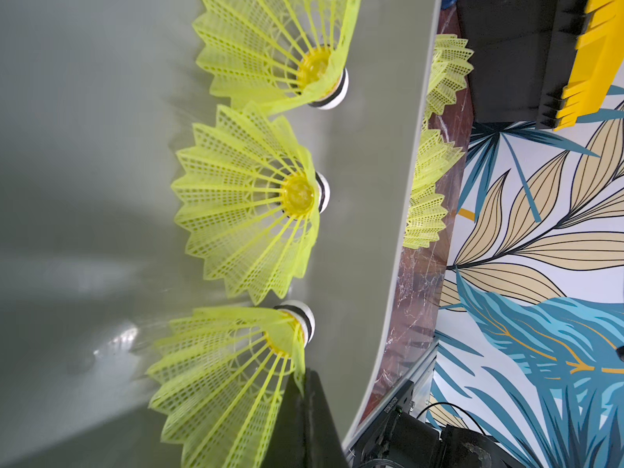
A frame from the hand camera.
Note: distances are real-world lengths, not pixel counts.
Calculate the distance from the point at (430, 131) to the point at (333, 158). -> Roughly 8.2cm
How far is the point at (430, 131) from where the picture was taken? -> Roughly 19.0cm
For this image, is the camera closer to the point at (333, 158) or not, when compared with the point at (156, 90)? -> Nope
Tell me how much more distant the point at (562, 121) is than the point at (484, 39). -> Roughly 8.8cm
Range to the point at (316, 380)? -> Roughly 8.7cm
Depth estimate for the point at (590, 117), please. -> Roughly 50.9cm
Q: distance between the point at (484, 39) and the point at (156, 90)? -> Roughly 47.3cm
